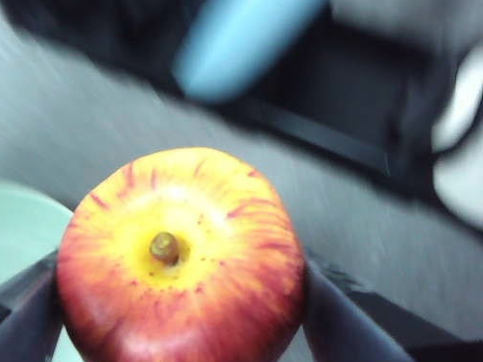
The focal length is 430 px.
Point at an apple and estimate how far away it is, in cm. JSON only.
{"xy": [181, 266], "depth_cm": 10.1}
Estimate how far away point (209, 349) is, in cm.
9.1
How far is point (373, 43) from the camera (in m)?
0.300
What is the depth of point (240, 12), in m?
0.169
